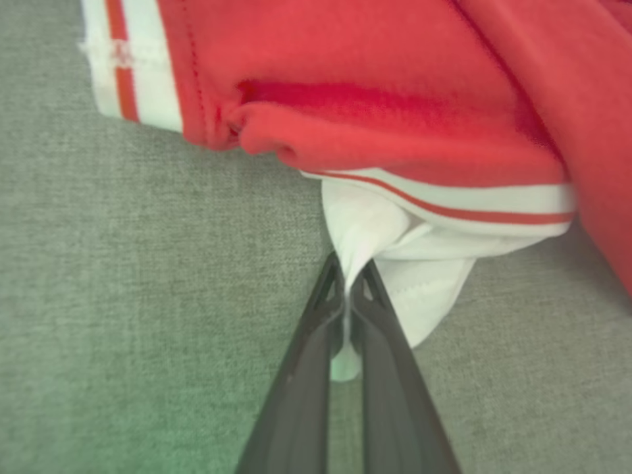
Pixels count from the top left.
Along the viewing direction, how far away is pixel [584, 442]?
11 centimeters
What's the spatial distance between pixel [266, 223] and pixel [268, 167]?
2 centimeters
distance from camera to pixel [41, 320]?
9 centimeters
